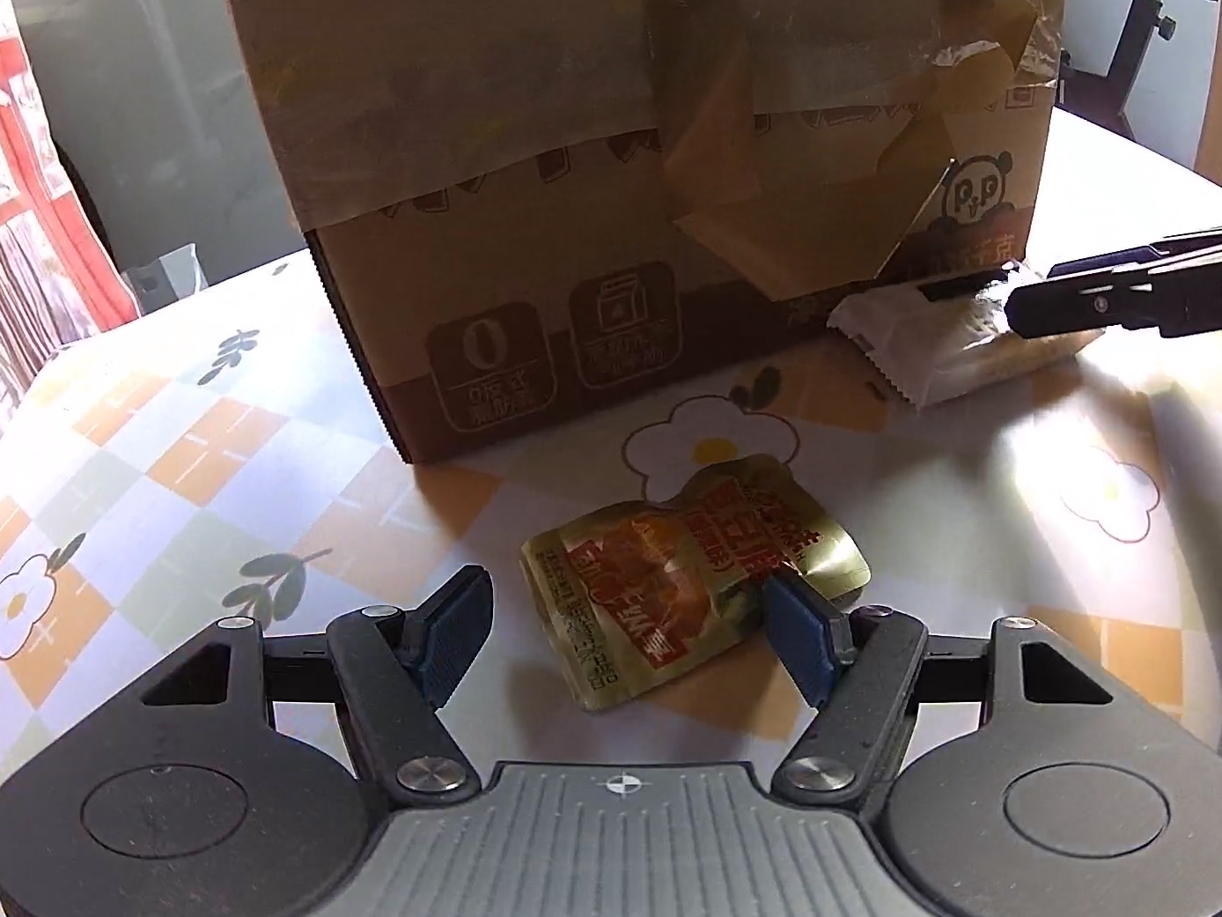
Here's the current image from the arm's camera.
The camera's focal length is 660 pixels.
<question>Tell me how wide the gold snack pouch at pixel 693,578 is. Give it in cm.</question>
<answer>4.0</answer>
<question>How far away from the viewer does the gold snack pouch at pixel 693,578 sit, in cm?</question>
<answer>14.9</answer>
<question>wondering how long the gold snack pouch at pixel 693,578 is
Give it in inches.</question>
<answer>3.0</answer>
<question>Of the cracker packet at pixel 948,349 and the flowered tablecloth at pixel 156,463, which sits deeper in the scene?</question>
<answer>flowered tablecloth</answer>
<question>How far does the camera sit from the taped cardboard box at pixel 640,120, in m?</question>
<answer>0.167</answer>
